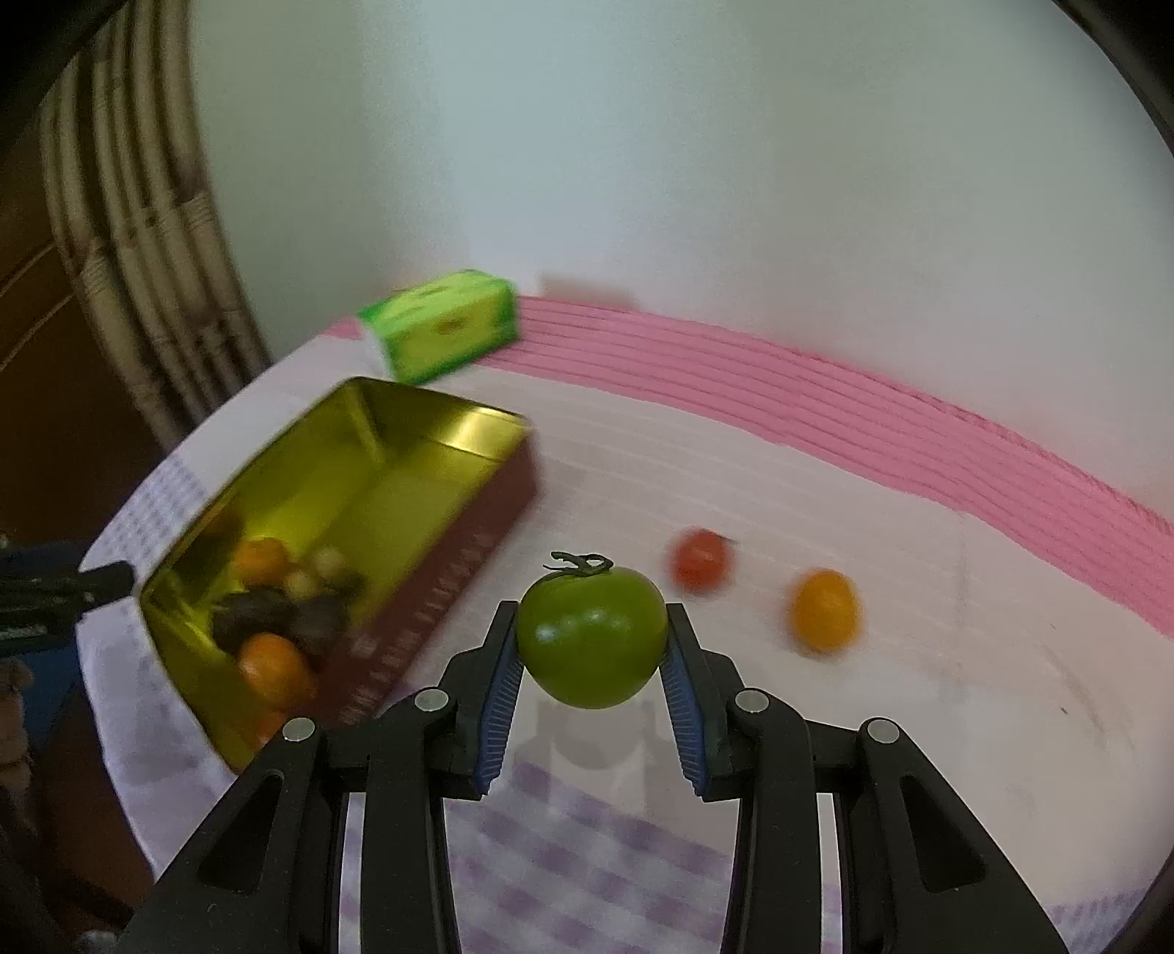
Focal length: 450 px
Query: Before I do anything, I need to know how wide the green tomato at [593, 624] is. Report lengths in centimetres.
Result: 3.6
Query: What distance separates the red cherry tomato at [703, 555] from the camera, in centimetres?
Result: 20.9
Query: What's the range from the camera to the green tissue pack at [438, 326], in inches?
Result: 14.0
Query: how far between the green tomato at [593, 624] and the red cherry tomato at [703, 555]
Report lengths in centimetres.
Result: 12.3
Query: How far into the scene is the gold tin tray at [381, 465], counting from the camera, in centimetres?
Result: 30.2
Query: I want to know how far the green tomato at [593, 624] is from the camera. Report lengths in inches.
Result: 3.8
